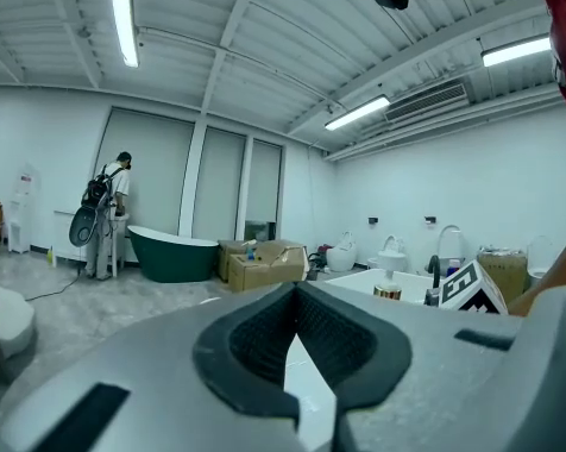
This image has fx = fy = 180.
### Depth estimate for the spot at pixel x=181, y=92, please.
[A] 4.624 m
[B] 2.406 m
[B] 2.406 m

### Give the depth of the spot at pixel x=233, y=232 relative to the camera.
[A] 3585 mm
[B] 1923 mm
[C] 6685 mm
[A] 3585 mm

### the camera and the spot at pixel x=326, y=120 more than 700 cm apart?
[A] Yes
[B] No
[B] No

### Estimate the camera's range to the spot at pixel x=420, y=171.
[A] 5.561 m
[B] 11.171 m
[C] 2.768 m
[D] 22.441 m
[C] 2.768 m

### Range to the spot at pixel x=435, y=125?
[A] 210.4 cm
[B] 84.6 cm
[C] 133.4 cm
[A] 210.4 cm

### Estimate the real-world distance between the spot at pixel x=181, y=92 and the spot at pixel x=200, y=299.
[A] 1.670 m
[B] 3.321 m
[B] 3.321 m

